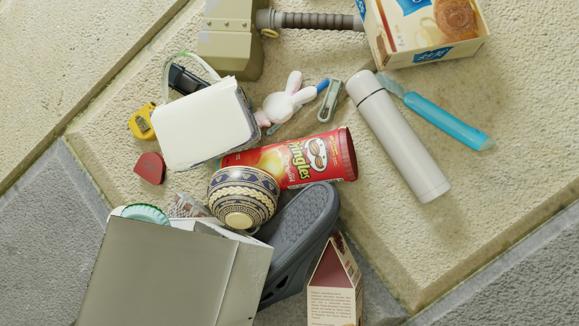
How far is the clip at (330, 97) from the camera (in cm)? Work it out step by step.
Edges: (337, 78), (322, 123)
Real span ≈ 7.8 cm
Apparent span = √((337 − 322)² + (123 − 78)²) = 47 px
Focal length ≈ 420 px
Depth = focal length × real span / apparent span = 420 × 7.8 / 47 = 69.7 cm
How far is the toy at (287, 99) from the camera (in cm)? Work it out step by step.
Edges: (255, 120), (302, 74)
Real span ≈ 10.9 cm
Apparent span = √((302 − 255)² + (120 − 74)²) = 66 px
Depth = focal length × real span / apparent span = 420 × 10.9 / 66 = 69.4 cm
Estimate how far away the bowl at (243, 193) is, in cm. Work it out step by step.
Edges: (207, 194), (279, 194)
Real span ≈ 11.0 cm
Apparent span = 279 − 207 = 72 px
Depth = focal length × real span / apparent span = 420 × 11.0 / 72 = 64.2 cm
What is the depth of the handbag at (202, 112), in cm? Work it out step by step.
Edges: (176, 52), (216, 158)
Real span ≈ 17.6 cm
Apparent span = √((216 − 176)² + (158 − 52)²) = 113 px
Depth = focal length × real span / apparent span = 420 × 17.6 / 113 = 65.4 cm
